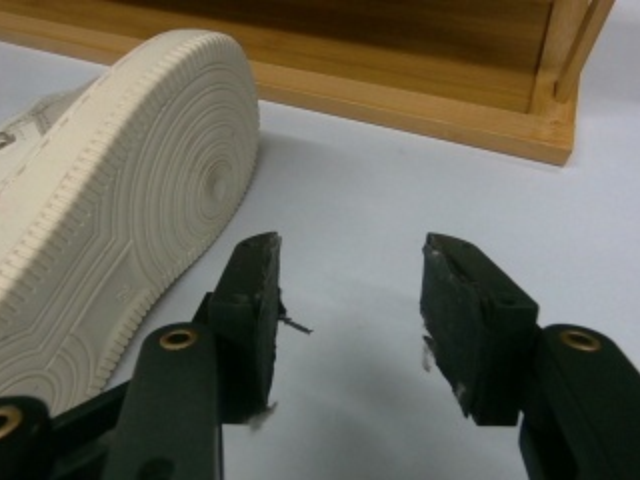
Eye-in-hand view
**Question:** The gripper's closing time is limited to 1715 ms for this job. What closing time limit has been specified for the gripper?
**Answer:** 1715 ms

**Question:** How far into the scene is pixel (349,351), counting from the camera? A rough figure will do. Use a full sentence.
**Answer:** Pixel (349,351) appears at a camera distance of 146 mm.

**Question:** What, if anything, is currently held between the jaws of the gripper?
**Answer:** Nothing is held between the jaws.

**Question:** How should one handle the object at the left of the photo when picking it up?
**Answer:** Grip it gently but securely

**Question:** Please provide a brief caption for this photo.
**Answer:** White shoe near a wooden object

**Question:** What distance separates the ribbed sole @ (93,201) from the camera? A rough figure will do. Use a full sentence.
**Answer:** In this image, the depth of the ribbed sole @ (93,201) is roughly 110 mm.

